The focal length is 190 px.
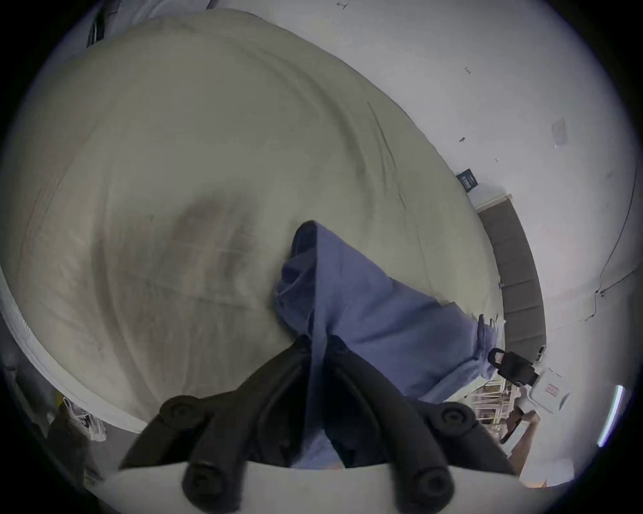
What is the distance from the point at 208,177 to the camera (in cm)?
11.2

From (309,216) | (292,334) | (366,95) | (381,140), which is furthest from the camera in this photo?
(366,95)

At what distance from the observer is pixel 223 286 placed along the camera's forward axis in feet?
0.346

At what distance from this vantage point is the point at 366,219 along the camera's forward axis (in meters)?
0.197

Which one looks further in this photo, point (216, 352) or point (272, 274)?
point (272, 274)

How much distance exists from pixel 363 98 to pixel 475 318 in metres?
0.669

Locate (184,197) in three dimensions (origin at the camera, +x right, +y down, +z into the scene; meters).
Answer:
(-0.091, -0.040, 0.100)

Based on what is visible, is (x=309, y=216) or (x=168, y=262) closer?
(x=168, y=262)

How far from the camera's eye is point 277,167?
14.8cm

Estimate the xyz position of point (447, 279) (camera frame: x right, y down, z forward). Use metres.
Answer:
(0.238, 0.042, 0.307)

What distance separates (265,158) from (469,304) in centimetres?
53.0

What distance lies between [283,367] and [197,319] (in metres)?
0.062

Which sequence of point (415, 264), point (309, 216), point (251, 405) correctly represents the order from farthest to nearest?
1. point (415, 264)
2. point (309, 216)
3. point (251, 405)

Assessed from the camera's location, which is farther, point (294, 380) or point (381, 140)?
point (381, 140)

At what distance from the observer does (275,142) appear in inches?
6.07

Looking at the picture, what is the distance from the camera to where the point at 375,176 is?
23.9 centimetres

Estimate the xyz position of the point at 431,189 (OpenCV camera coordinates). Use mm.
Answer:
(275, -170, 406)

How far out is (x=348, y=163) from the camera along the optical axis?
209 mm

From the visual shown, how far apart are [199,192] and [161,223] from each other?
3.3 cm

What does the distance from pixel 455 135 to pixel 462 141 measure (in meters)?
0.070

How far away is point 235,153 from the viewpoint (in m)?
0.128

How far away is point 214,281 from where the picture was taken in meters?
0.103

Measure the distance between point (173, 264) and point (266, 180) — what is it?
0.093m
